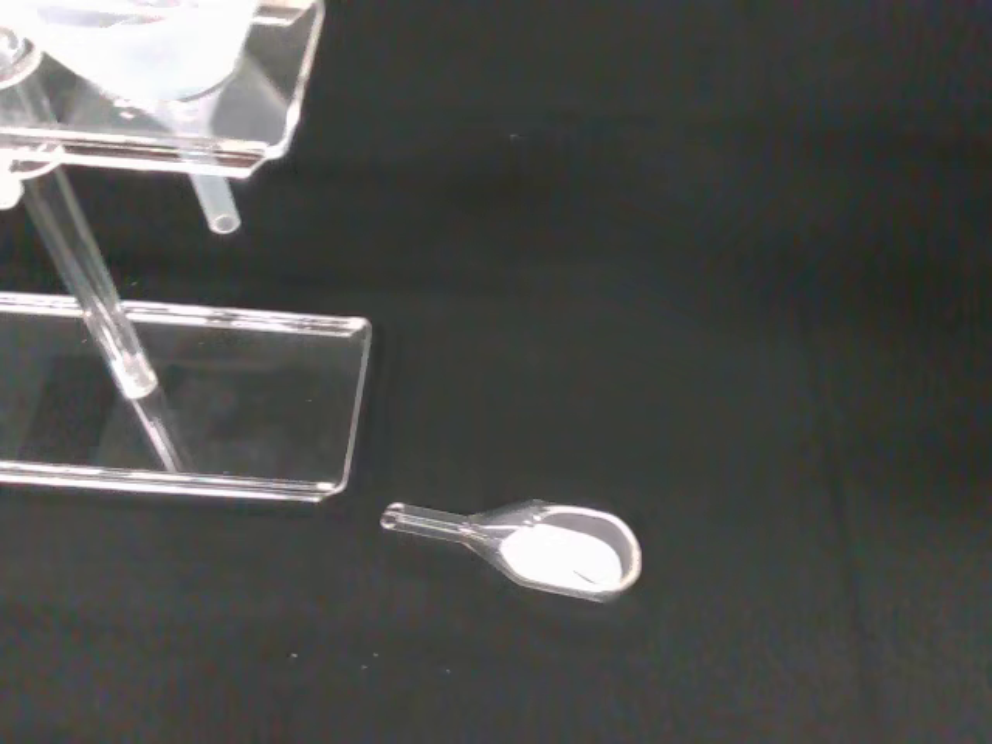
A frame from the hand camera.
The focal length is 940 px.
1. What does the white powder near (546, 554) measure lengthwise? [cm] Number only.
5.1
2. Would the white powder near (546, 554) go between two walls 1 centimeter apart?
nope
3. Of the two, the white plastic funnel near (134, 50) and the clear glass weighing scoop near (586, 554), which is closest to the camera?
white plastic funnel
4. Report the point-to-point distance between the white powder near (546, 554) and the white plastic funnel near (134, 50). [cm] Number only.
24.3
